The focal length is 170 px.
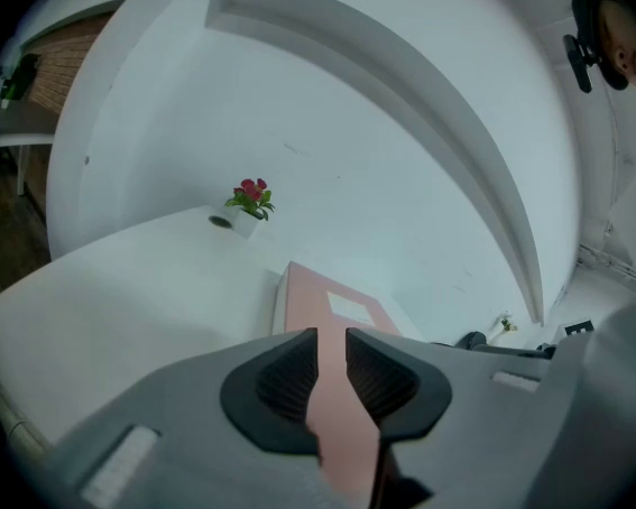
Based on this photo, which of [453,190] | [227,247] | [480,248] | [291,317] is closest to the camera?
[291,317]

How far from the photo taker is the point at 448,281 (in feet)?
2.496

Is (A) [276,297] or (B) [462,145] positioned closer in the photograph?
(A) [276,297]

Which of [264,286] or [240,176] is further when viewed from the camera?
[240,176]

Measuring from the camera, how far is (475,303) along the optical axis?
0.875 m

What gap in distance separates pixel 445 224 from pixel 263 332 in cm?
81.4

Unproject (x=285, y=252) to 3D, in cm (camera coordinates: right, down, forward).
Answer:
(-10.4, -0.5, 54.0)

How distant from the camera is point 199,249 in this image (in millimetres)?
320

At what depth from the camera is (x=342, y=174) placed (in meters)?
0.534

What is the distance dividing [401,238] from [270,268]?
51.8 centimetres

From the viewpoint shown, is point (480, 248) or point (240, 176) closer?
point (240, 176)

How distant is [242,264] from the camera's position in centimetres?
36.7

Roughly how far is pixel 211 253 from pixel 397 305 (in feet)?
2.207

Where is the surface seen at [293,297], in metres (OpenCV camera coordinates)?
(-0.036, 0.062, 0.240)

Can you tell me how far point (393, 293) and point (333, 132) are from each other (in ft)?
2.317

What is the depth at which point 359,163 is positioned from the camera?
524 mm

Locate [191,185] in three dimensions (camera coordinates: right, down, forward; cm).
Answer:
(-44.6, -23.4, 49.6)

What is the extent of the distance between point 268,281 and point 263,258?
0.096 m

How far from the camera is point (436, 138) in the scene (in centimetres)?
50.1

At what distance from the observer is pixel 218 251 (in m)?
0.352

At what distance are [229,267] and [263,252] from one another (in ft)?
0.447

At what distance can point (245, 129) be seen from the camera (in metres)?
0.452

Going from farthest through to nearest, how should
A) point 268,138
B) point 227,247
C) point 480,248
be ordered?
point 480,248, point 268,138, point 227,247
